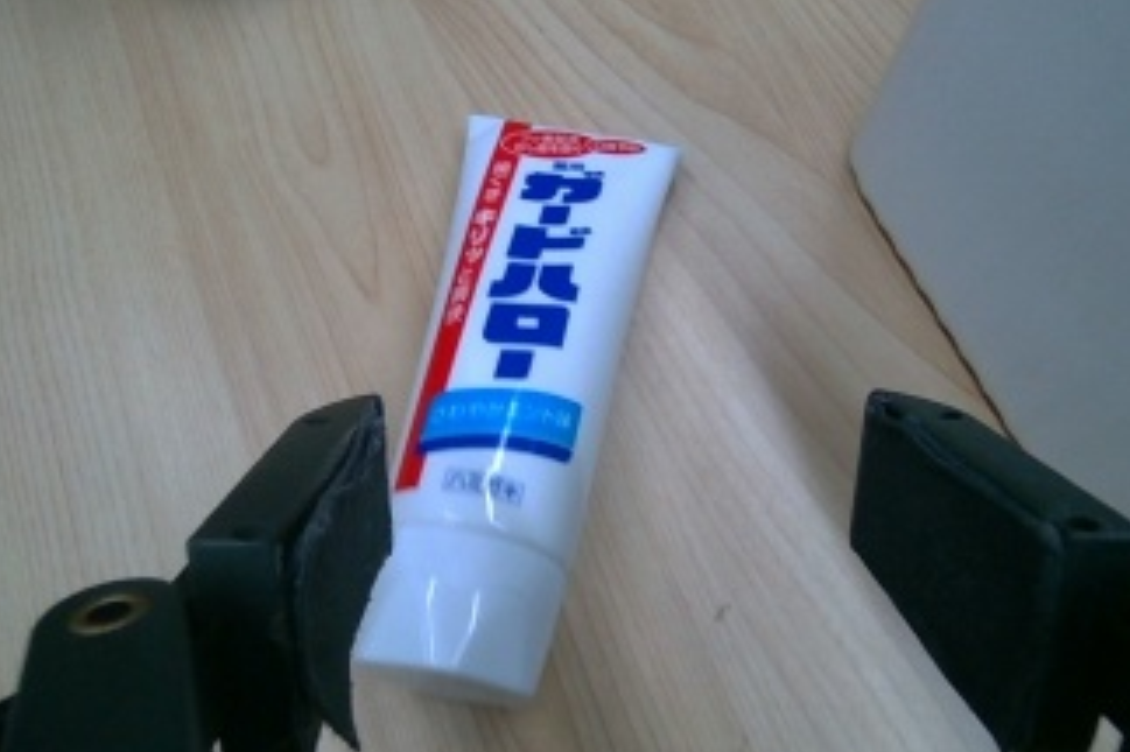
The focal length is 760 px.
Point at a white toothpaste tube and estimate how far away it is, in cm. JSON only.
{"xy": [561, 194], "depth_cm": 19.1}
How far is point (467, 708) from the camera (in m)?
0.162
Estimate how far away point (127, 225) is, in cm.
20.9
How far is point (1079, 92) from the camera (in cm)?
14.3
